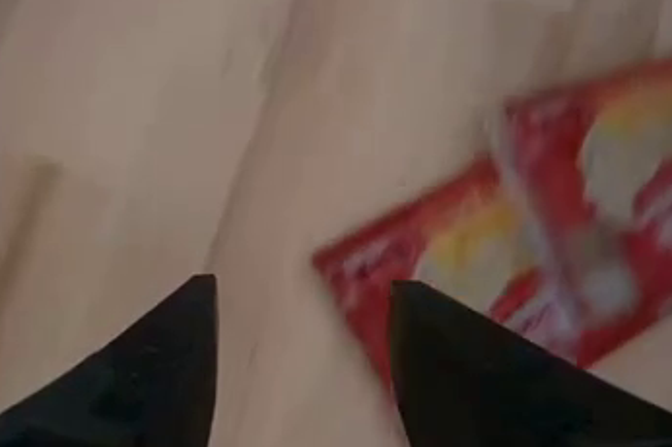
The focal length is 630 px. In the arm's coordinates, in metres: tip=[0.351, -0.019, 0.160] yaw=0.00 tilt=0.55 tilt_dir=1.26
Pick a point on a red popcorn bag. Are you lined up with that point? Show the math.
Red popcorn bag: at (653, 173)
Where the gripper would land: (208, 309)
Gap right in the image ≈ 0.210 m
Gap up in the image ≈ 0.064 m
Image right, in the arm's axes = (cos(yaw), sin(yaw)) = (cos(0.00), sin(0.00)) = (1.000, 0.000)
Image up, in the arm's axes = (-sin(yaw), cos(yaw)) = (0.000, 1.000)
Move = gap right × image right + gap up × image up = 0.210 × (1.000, 0.000) + 0.064 × (0.000, 1.000) = (0.210, 0.064) m
Target = tip + move = (0.351, -0.019) + (0.210, 0.064) = (0.561, 0.045) m
Length of the move = √(0.210² + 0.064²) = 0.220 m
Lined up (within 0.02 m)? 0.220 ≥ 0.02, so no
